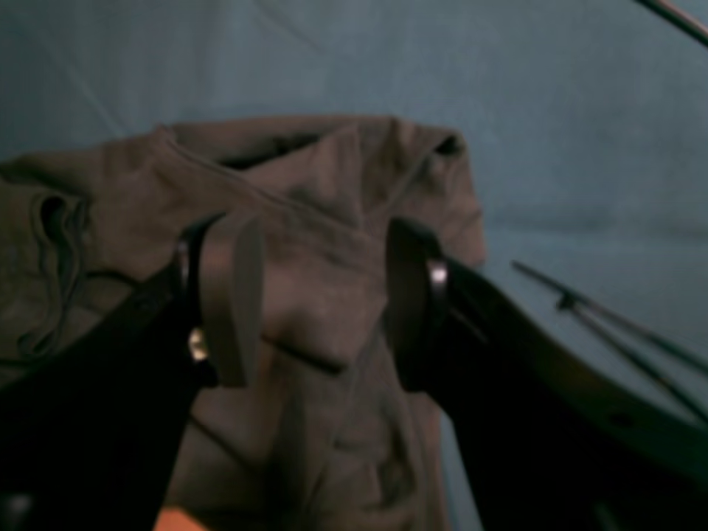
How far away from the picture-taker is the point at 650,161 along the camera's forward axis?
0.188m

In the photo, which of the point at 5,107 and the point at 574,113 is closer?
the point at 574,113

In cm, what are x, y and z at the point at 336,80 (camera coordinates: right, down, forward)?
(-1.0, -10.1, 22.1)

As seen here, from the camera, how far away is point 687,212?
0.185 m

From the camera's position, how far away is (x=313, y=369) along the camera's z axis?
7.64 inches

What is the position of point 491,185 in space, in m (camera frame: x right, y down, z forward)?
(0.066, -0.039, 0.201)

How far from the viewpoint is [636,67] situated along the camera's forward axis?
19.1 cm

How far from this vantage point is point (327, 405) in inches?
7.66

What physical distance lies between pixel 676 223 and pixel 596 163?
0.041 metres

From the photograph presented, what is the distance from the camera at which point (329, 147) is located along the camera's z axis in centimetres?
19.1

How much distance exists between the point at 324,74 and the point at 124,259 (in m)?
0.158

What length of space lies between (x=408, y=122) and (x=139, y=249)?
164mm

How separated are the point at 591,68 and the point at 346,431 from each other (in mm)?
204

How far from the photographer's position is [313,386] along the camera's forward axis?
0.638ft

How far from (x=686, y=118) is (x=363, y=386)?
18.6cm

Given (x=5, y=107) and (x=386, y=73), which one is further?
(x=5, y=107)

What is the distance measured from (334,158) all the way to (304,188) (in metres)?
0.020

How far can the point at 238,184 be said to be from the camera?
0.618ft

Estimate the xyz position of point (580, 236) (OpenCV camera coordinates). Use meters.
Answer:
(0.102, -0.013, 0.192)

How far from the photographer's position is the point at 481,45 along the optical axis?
0.675ft

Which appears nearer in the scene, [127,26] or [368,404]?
[368,404]
